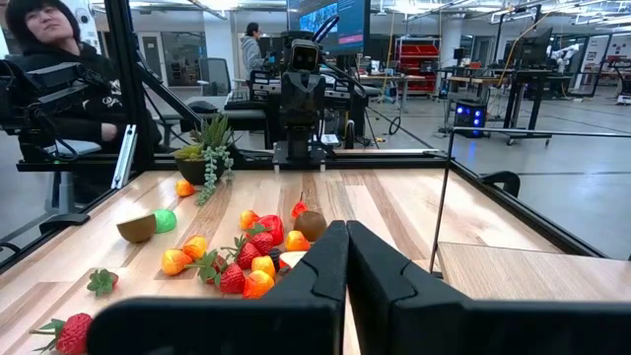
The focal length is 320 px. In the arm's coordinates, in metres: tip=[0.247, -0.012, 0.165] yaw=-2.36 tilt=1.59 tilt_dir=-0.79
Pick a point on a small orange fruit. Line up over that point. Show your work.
Small orange fruit: pixel (261, 261)
Going straight down, the gripper lands: below the image
Offset right in the image ≈ -0.073 m
Offset up in the image ≈ 0.219 m
Image right, in the arm's axes = (cos(yaw), sin(yaw)) = (cos(-2.36), sin(-2.36)) = (-0.710, -0.704)
Image up, in the arm's axes = (-sin(yaw), cos(yaw)) = (0.704, -0.710)
Move = offset right · image right + offset up · image up = -0.073 · (-0.710, -0.704) + 0.219 · (0.704, -0.710) = (0.206, -0.104) m
New position = tip + move = (0.247, -0.012) + (0.206, -0.104) = (0.453, -0.116) m
Distance to move = √(0.206² + (-0.104)²) = 0.231 m
Lined up already (within 0.02 m)? 0.231 ≥ 0.02, so no
